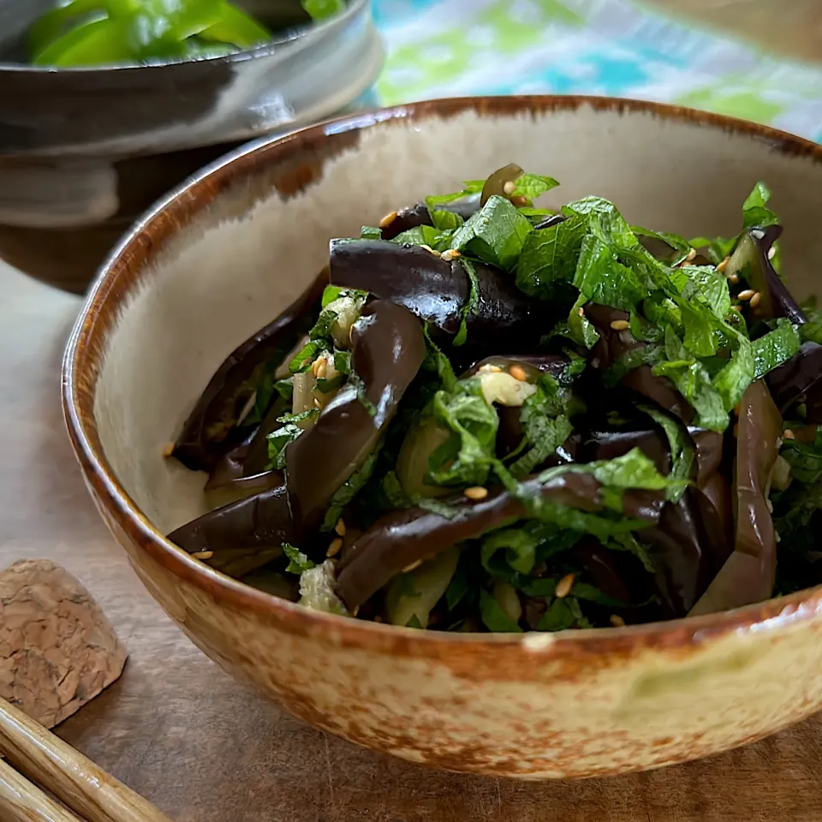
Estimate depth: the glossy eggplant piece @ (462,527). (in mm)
~235 mm

